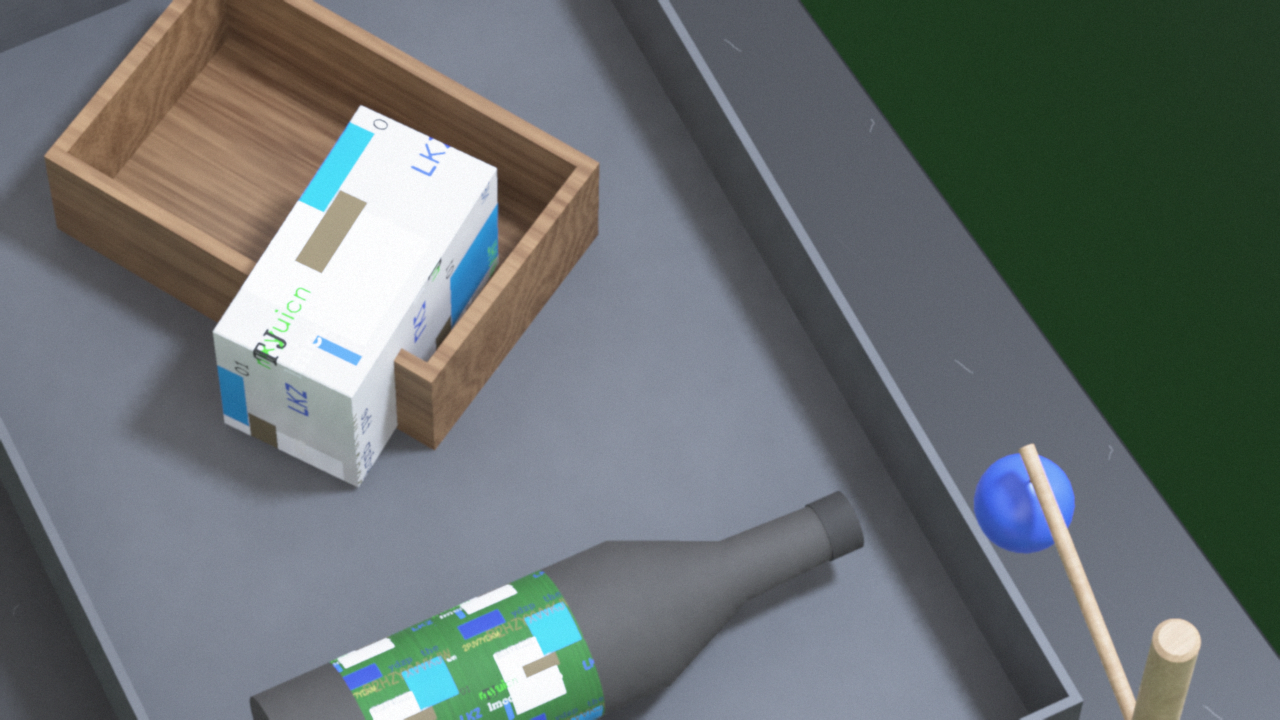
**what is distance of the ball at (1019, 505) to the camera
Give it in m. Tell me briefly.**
The depth of the ball at (1019, 505) is 1.88 metres.

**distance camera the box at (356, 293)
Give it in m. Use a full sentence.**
The estimated depth of the box at (356, 293) from the camera is 2.30 metres.

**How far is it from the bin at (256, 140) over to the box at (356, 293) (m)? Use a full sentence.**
Measured point to point, the bin at (256, 140) and the box at (356, 293) are 0.18 metres apart.

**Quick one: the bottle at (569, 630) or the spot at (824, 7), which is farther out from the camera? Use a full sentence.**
Comparing the bottle at (569, 630) and the spot at (824, 7), the more distant object is the spot at (824, 7).

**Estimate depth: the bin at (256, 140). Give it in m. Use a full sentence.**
The z-distance from the camera to the bin at (256, 140) is 2.46 metres.

